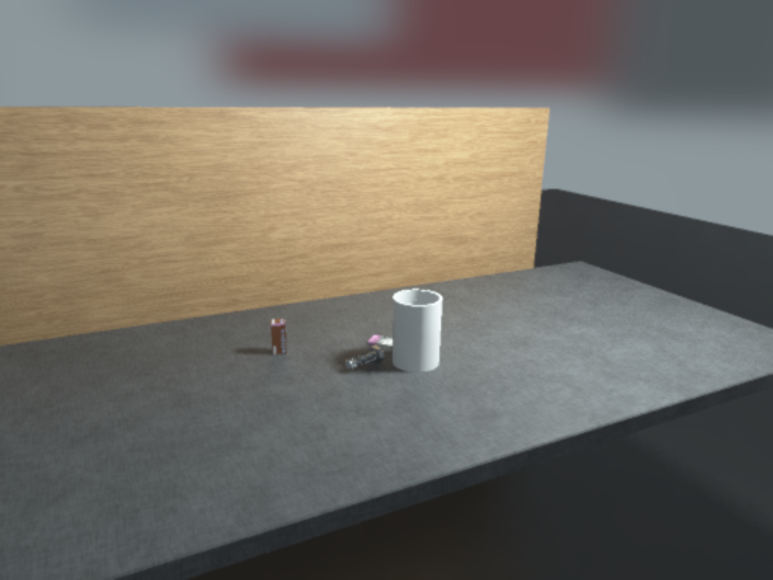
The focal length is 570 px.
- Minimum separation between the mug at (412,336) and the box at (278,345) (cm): 17 cm
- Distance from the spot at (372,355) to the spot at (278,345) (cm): 16 cm
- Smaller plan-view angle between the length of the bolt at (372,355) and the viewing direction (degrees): 47°
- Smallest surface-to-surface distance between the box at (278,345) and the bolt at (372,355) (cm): 12 cm
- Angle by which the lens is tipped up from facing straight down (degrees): 71°
